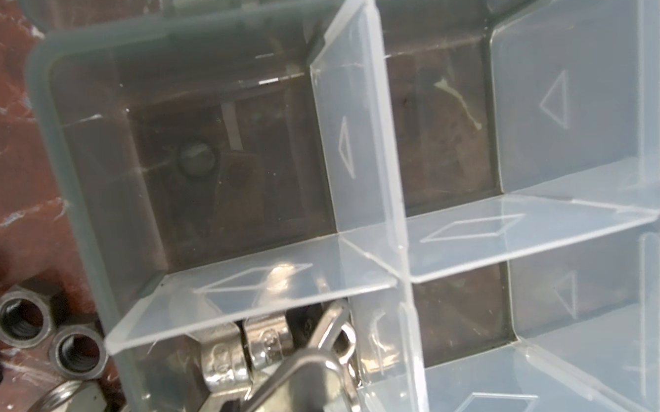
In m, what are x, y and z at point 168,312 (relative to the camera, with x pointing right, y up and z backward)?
(-0.042, -0.026, -0.080)

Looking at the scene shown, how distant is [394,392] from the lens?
4.14 inches

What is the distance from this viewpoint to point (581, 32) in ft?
0.374

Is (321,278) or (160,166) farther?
(160,166)

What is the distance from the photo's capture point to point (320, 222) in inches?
5.25

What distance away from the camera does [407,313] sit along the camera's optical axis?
0.278 ft

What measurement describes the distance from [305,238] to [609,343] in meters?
0.105

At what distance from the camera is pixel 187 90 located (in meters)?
0.116

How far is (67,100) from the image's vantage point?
0.244ft

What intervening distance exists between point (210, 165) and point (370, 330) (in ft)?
0.261

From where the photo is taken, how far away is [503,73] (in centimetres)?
14.4

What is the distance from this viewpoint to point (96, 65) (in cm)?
7.8

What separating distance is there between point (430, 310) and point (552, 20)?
10.5 centimetres

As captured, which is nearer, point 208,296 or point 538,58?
point 208,296

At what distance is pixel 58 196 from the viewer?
109mm

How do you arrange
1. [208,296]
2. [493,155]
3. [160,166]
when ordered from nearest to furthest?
1. [208,296]
2. [160,166]
3. [493,155]

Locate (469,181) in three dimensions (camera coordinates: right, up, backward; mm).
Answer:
(56, 9, -151)

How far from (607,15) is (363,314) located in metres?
0.105

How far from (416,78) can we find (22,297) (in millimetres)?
163

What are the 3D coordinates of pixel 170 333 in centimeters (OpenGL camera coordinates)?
(-3.6, -2.7, -7.0)

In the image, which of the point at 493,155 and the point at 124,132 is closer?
the point at 124,132

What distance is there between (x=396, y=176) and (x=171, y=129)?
8.3cm

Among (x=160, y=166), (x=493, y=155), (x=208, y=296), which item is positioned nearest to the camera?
(x=208, y=296)
